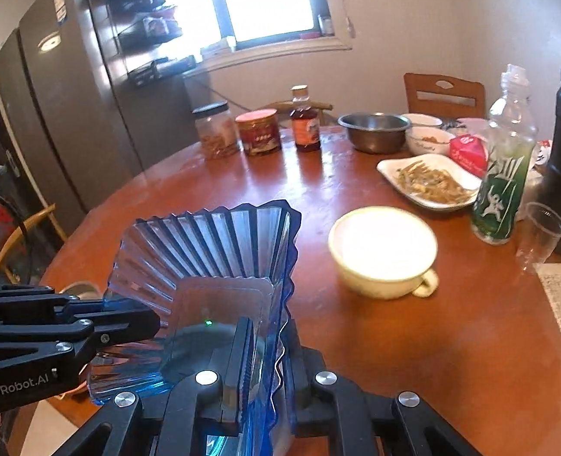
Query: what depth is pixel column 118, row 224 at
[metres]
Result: 0.488 m
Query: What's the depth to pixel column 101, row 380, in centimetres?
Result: 10.9 cm
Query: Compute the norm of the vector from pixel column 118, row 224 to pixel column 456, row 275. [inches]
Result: 23.3 in
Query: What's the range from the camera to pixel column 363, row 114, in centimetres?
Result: 59.6 cm
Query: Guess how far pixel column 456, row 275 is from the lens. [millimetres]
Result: 257 mm
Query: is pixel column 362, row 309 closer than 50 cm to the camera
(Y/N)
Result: Y
